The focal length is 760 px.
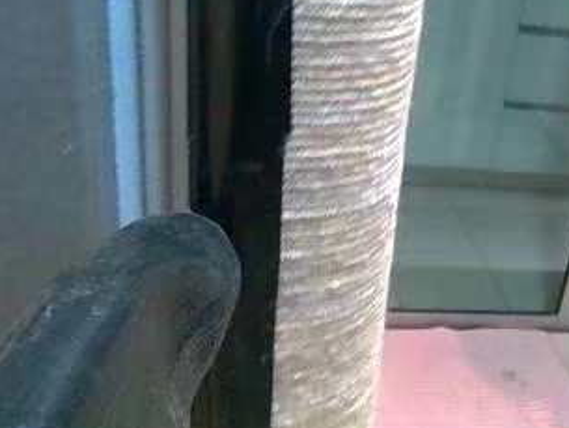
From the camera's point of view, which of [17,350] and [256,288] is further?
[256,288]

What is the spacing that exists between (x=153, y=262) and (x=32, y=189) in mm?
40

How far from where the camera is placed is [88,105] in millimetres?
112

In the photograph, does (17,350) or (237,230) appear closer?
(17,350)

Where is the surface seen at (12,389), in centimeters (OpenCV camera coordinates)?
(-2.2, 1.4, 6.5)

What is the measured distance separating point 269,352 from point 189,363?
0.83 inches

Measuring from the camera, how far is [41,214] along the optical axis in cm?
12.0

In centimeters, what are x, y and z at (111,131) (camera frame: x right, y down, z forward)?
(-2.5, -1.2, 11.4)

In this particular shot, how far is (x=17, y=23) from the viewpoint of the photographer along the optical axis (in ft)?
0.342

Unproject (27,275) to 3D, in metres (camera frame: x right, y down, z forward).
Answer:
(-0.039, 0.010, 0.124)

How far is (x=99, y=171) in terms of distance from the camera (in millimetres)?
118

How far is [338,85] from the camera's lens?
0.329 feet

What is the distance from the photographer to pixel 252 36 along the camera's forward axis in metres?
0.093

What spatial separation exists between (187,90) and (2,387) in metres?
0.047

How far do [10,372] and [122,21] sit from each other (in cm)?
5.4

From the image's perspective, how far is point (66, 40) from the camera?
10.7 cm

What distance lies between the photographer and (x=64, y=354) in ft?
0.219

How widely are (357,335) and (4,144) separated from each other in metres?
0.061

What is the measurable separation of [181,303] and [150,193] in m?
0.032

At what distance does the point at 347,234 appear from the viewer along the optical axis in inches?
4.46

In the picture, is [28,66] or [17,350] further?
[28,66]
